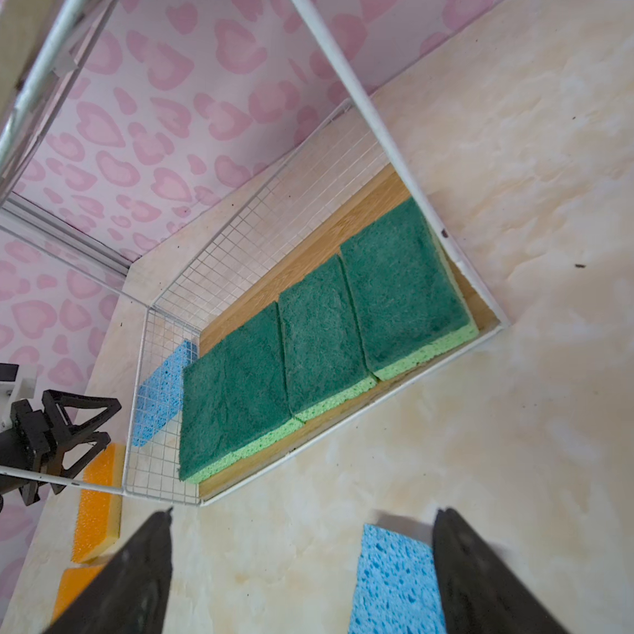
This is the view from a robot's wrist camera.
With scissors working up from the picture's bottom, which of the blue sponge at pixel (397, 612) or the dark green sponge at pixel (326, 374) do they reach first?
The blue sponge.
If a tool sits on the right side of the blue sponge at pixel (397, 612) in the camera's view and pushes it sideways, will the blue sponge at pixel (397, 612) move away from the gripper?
No.
